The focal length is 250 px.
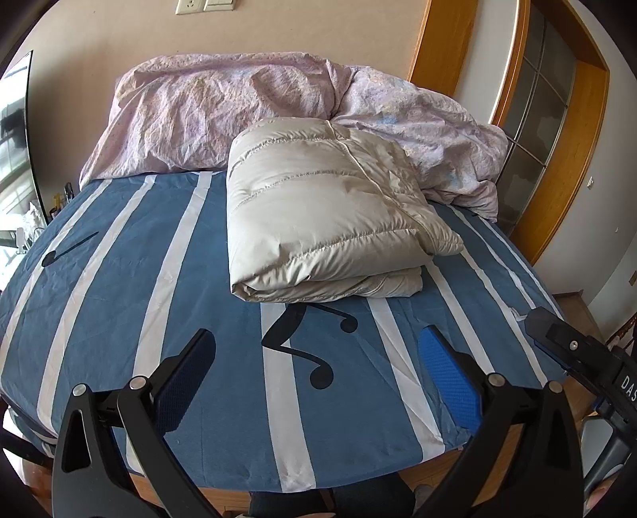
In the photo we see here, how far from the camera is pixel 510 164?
1.043 meters

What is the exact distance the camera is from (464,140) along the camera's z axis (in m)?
0.535

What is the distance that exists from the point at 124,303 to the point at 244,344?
0.155m

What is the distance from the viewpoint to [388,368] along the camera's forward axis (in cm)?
23.6

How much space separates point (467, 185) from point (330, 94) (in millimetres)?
455

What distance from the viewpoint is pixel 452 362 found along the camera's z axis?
7.8 cm

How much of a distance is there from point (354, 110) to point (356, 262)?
44.3 centimetres

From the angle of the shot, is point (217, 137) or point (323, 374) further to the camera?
point (217, 137)

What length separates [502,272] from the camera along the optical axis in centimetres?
43.6

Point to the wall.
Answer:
[100,36]

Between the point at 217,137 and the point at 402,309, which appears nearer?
the point at 402,309

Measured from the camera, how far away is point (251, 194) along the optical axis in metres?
0.260

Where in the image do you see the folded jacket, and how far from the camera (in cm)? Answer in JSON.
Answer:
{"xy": [331, 215], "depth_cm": 23.3}

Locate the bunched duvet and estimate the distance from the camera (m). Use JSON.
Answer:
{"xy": [222, 116], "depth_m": 0.412}

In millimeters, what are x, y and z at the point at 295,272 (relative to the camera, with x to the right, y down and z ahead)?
(-21, 12, 223)

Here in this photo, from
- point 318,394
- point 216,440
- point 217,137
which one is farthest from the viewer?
point 217,137

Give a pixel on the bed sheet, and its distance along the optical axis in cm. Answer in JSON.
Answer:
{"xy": [119, 302], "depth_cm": 21.3}

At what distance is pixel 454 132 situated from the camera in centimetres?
53.8

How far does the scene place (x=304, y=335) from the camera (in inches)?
9.80

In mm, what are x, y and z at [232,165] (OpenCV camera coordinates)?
(-124, -135, 322)

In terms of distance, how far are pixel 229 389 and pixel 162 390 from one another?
147 mm
